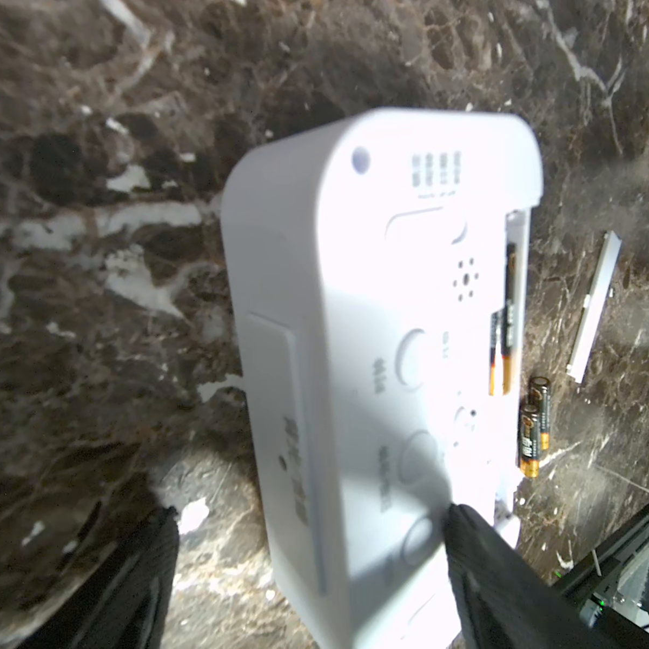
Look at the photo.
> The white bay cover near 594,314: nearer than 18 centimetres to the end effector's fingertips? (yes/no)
No
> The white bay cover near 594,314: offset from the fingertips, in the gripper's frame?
Right by 20.0 centimetres, down by 2.5 centimetres and forward by 16.2 centimetres
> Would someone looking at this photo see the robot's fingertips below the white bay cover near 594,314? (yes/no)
Yes
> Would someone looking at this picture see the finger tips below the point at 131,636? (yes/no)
No
